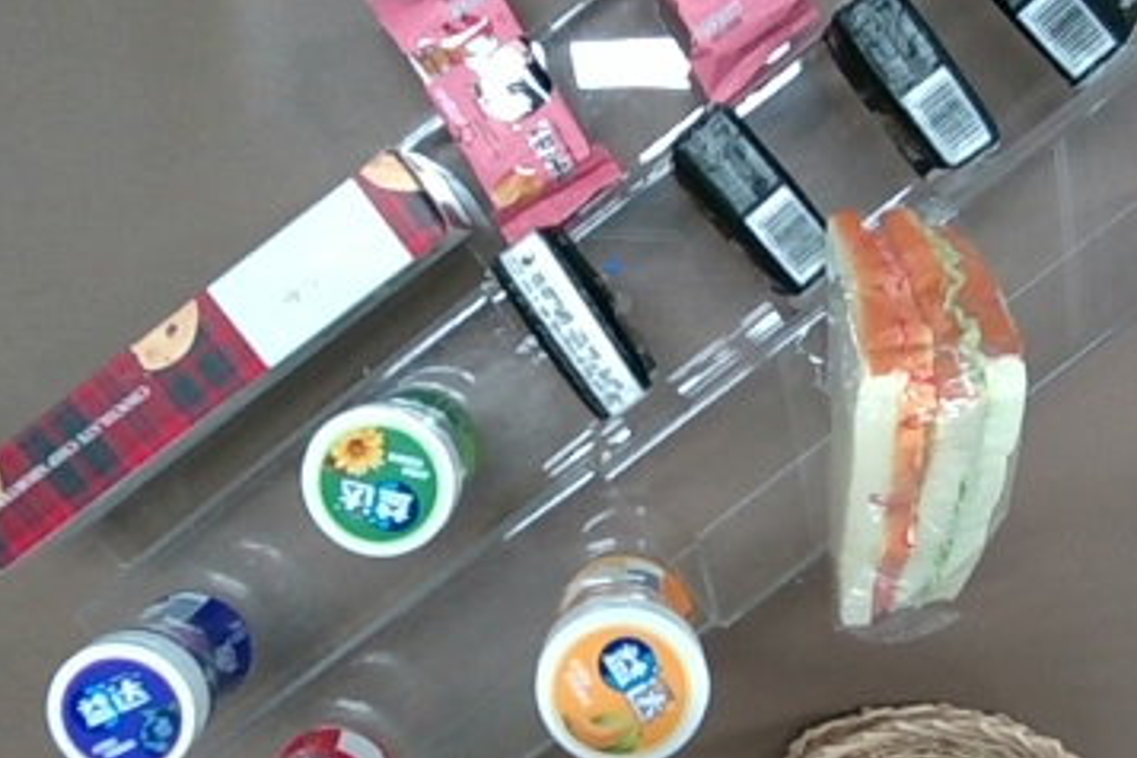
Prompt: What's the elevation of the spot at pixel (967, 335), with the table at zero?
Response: About 9.4 inches

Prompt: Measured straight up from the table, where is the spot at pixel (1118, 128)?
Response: About 0.0 inches

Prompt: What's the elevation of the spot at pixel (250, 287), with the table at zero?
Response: About 4.4 inches

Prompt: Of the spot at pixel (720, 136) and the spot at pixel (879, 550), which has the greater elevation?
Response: The spot at pixel (879, 550)

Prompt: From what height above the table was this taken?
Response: About 23.7 inches

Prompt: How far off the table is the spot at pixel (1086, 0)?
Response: About 5.4 inches

